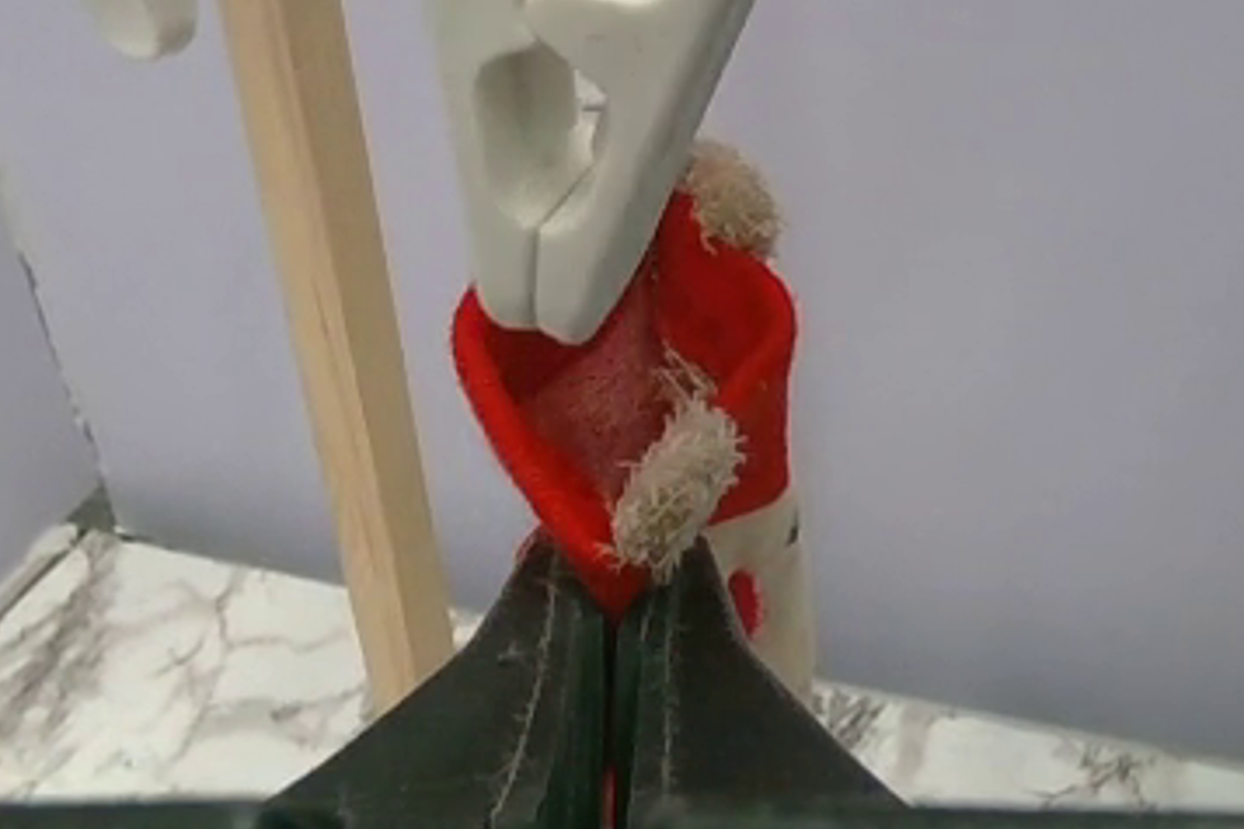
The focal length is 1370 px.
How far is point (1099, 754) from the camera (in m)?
0.586
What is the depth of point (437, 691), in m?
0.096
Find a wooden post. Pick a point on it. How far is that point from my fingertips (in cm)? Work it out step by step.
Where the fingertips would meet: pixel (629, 567), depth ≈ 14.9 cm
Wooden post: pixel (325, 252), depth ≈ 25.7 cm
Forward = object depth - fingertip depth = 25.7 - 14.9 = 10.8 cm
Right of the fingertips ≈ -6.2 cm
Down from the fingertips ≈ -4.5 cm
Straight-line distance = √(forward² + right² + down²) = √(10.8² + (-6.2)² + (-4.5)²) = 13.2 cm
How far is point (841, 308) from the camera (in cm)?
56.7
